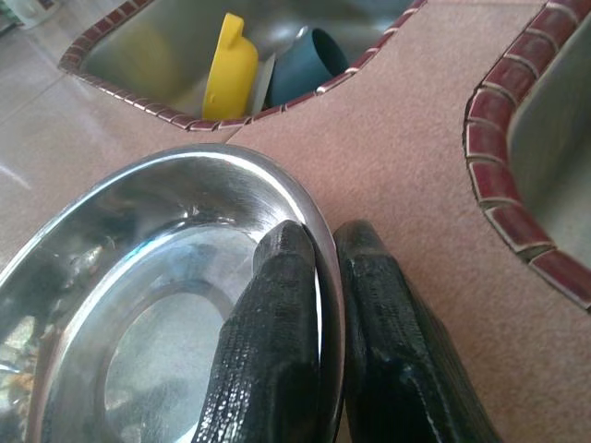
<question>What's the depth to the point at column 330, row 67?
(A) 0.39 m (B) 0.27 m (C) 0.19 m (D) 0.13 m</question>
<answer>(A) 0.39 m</answer>
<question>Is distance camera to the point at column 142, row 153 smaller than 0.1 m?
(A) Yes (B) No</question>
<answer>(B) No</answer>
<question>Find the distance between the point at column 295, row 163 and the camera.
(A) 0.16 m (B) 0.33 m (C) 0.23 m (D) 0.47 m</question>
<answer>(A) 0.16 m</answer>
